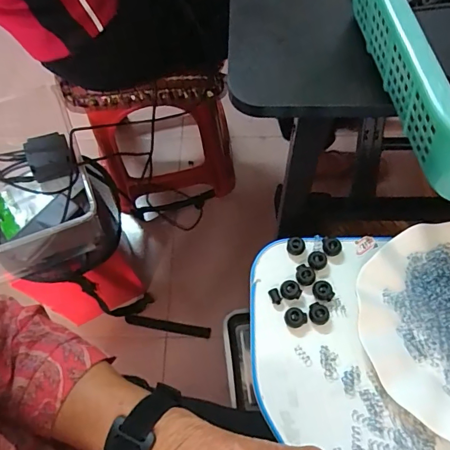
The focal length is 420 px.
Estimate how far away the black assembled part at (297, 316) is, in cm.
37.1
